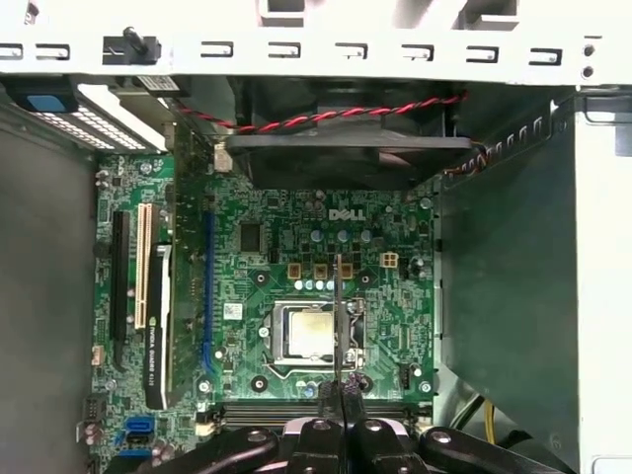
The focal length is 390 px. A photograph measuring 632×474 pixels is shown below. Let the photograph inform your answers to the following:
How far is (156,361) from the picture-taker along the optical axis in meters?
0.208

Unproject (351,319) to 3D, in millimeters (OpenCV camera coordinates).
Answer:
(26, 55, 278)

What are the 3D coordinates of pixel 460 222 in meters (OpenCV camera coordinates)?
(0.096, -0.013, 0.256)

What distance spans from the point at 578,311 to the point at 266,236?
19.5 cm

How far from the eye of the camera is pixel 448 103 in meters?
0.142

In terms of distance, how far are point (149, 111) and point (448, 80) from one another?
0.469 ft

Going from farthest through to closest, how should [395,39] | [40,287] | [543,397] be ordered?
[40,287], [543,397], [395,39]

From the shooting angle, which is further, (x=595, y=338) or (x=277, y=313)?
(x=277, y=313)

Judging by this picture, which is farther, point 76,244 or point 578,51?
point 76,244

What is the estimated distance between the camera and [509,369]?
0.192 m

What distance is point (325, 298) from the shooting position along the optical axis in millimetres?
277

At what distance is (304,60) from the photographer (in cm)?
12.8

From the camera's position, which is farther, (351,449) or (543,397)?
(543,397)

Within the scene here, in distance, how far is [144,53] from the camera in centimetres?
12.7

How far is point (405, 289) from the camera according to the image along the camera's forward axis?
0.927 ft

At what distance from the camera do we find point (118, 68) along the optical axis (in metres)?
0.128

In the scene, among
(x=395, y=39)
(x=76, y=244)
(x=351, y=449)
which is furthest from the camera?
(x=76, y=244)

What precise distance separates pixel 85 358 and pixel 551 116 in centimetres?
31.0

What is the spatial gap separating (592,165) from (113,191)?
28.5 cm

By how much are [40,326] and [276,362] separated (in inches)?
5.76

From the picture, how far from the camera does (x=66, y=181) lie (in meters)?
0.252

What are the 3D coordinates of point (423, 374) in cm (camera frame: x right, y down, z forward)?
(7.8, 9.5, 28.1)

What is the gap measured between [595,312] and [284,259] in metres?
0.188
